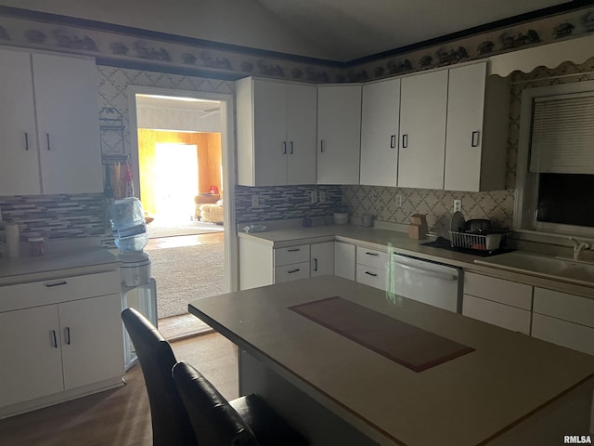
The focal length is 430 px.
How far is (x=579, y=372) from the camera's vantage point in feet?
4.26

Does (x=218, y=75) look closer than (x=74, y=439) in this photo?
No

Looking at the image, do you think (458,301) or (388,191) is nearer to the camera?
(458,301)

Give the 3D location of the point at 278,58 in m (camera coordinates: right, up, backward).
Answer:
(-0.17, 1.55, -4.00)

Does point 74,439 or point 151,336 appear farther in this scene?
point 74,439

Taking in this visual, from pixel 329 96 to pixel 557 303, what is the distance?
2.55 meters

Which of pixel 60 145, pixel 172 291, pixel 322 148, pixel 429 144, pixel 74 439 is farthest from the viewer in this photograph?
pixel 172 291

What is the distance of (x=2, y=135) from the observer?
267 centimetres

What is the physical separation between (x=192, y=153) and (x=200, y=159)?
0.99 ft

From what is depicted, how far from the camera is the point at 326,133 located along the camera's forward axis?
13.1 feet

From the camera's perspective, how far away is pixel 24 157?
2746mm

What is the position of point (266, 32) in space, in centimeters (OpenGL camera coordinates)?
(-27, 173, -388)

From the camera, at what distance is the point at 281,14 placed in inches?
151

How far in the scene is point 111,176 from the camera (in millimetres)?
3242

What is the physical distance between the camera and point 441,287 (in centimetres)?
296

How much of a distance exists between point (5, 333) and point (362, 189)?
323cm

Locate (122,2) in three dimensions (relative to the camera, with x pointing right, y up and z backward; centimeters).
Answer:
(-131, 165, -318)

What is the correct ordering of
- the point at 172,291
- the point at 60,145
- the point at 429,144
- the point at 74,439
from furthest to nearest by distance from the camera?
1. the point at 172,291
2. the point at 429,144
3. the point at 60,145
4. the point at 74,439

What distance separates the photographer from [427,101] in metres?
3.35

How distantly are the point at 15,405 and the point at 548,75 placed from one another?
13.3 feet

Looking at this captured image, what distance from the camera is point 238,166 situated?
3.94m

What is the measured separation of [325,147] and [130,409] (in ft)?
8.74

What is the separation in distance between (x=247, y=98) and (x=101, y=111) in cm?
118
